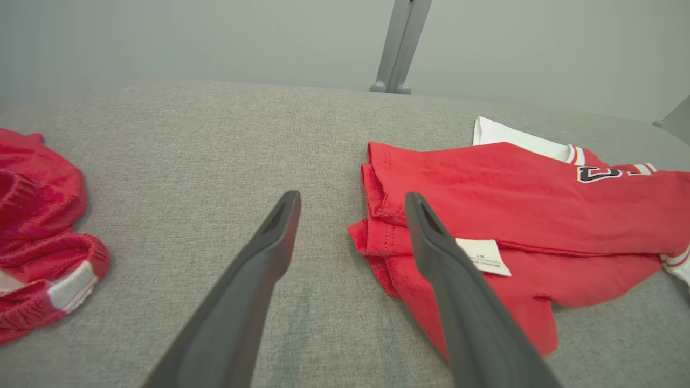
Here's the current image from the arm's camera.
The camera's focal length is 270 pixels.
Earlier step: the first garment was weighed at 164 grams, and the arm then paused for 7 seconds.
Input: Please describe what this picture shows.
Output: A gripper's two fingers reach over a grey surface where red and white clothing lies loosely folded on the right and bunched up on the left.
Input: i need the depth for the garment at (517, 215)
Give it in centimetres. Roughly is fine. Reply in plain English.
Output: Looks like 20 centimetres.
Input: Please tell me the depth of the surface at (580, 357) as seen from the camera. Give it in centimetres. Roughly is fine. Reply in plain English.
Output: It's roughly 16 centimetres from the lens.
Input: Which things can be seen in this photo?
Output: Red garments with white parts, a grey fabric-like surface, a pale wall with a grey upright piece, and two dark gripper fingers.
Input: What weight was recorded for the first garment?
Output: 164 grams
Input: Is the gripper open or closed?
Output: It is open.
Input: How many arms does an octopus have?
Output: Eight
